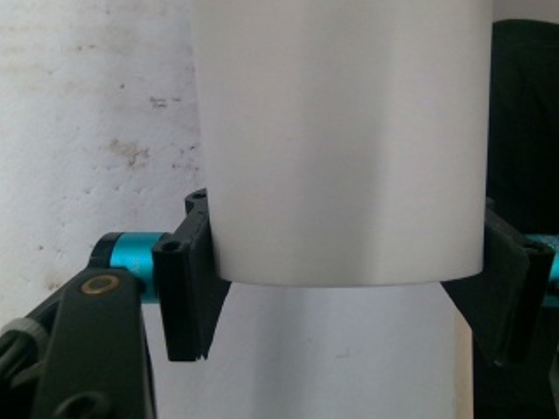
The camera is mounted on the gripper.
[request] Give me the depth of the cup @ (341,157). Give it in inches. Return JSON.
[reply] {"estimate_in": 2.6}
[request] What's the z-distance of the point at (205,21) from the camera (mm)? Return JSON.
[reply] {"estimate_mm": 74}
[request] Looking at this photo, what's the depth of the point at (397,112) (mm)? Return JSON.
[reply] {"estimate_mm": 66}
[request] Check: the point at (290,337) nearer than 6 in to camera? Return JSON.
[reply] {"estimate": false}
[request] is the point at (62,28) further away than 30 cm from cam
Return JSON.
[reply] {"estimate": false}
